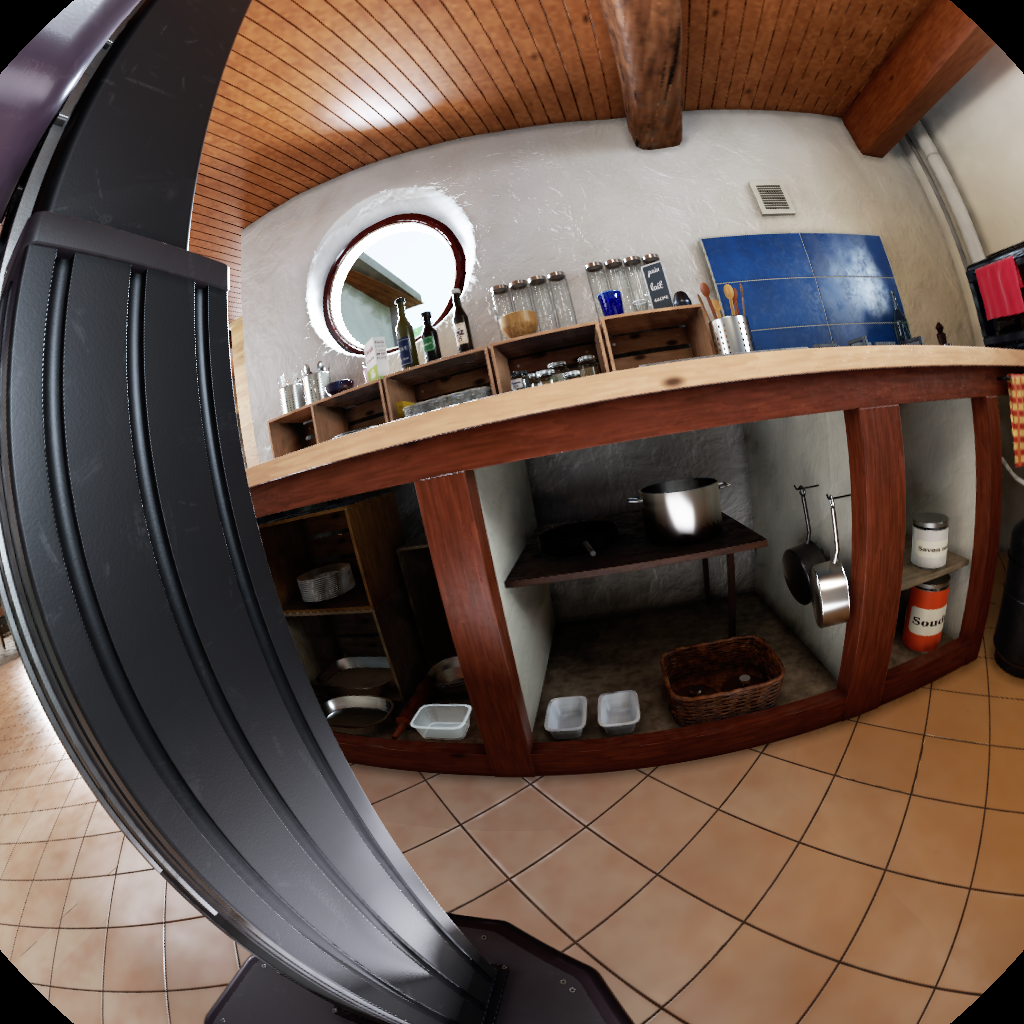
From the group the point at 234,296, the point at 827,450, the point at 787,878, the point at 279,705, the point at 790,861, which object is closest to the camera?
the point at 279,705

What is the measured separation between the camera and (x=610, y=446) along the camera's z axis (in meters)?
1.519

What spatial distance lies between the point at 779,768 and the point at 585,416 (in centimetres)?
91.0

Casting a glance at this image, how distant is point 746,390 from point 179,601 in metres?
0.812

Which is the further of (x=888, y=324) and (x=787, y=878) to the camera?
(x=888, y=324)

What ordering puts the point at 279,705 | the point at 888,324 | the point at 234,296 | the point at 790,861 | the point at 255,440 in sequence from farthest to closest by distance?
1. the point at 234,296
2. the point at 255,440
3. the point at 888,324
4. the point at 790,861
5. the point at 279,705

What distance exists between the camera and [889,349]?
0.530m

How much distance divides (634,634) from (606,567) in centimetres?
64.3

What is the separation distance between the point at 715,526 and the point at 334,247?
2.105 meters

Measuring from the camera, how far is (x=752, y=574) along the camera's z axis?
1.494 meters

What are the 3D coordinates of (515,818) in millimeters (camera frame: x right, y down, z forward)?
(8, 705, 750)

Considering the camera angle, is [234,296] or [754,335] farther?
[234,296]

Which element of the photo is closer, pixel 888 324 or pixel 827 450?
pixel 827 450

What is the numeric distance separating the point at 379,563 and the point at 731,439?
1381 millimetres

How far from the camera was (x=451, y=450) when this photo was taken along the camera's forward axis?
768mm

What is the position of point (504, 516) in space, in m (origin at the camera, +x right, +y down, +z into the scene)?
(-0.020, 0.012, 1.104)

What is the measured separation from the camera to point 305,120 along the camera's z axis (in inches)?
38.44

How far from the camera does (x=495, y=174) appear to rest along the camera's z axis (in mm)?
1372

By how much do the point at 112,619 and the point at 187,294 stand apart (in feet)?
0.445

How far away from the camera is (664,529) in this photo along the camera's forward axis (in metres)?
0.971

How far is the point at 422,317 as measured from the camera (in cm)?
133.8

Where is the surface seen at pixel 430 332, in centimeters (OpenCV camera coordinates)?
(-29.1, -64.1, 133.4)

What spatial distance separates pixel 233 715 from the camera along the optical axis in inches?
4.84
